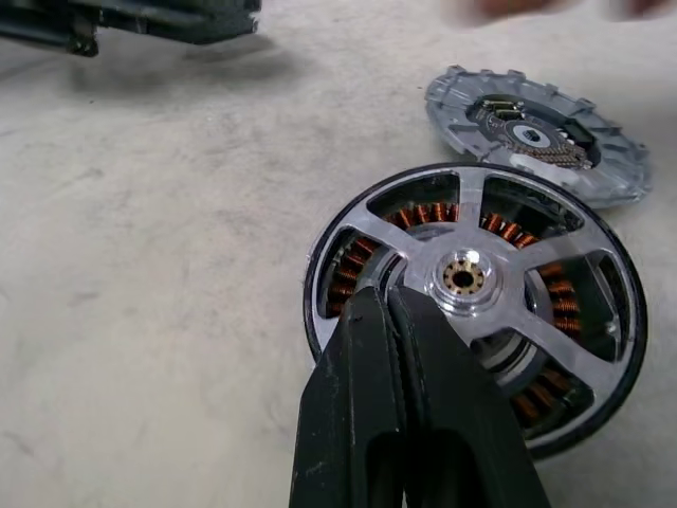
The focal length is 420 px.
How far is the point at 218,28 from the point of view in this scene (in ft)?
0.57

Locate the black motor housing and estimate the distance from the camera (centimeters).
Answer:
(317, 276), 12.4 centimeters

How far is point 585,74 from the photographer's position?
20.1 cm

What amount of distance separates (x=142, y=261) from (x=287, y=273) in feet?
0.19

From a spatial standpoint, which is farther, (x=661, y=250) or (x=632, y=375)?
(x=661, y=250)

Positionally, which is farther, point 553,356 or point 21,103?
point 21,103

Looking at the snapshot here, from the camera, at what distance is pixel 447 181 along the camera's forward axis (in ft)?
0.47

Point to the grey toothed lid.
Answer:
(541, 133)

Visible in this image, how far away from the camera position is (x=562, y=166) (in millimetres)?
148

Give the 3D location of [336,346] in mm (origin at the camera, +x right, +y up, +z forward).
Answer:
(1, -16, 74)

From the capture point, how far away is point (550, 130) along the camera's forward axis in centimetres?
17.0

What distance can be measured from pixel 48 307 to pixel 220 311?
0.07 metres

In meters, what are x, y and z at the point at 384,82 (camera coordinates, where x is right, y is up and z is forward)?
(0.025, 0.085, 0.201)

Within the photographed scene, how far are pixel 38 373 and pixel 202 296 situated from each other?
0.06 metres

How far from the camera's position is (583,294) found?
12.2cm

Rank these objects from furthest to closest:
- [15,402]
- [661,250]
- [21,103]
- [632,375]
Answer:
[21,103] > [661,250] > [15,402] > [632,375]

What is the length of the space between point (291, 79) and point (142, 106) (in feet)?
0.24

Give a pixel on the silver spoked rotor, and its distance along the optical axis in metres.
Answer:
(465,276), 0.123 metres

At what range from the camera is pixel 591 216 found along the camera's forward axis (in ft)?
0.42

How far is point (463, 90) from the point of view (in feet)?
0.56
